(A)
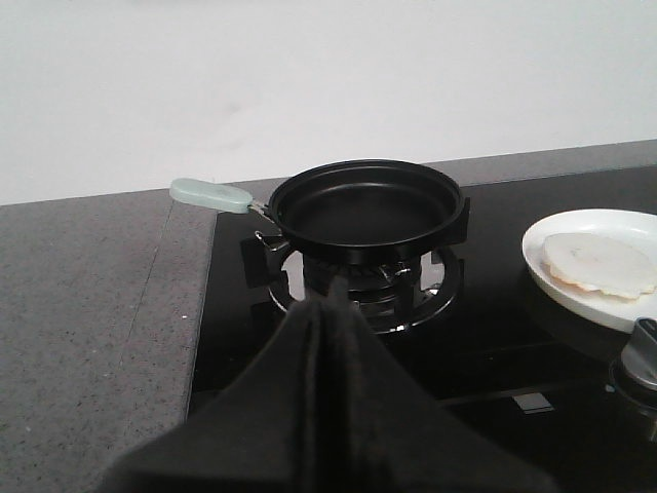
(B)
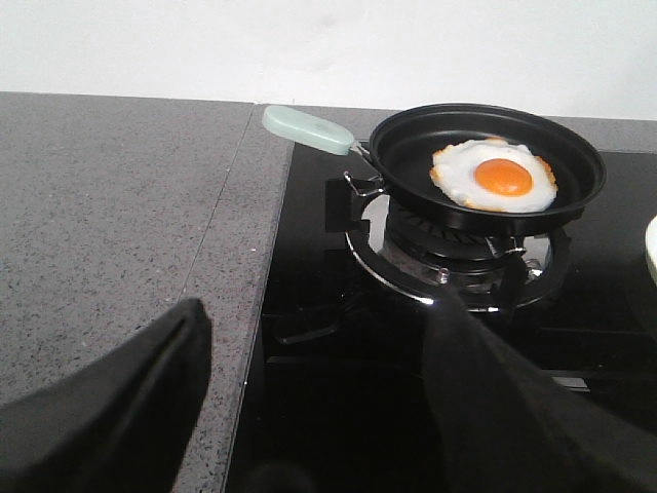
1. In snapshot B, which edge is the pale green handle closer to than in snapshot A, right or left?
right
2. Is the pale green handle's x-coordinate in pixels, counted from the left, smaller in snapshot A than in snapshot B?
yes
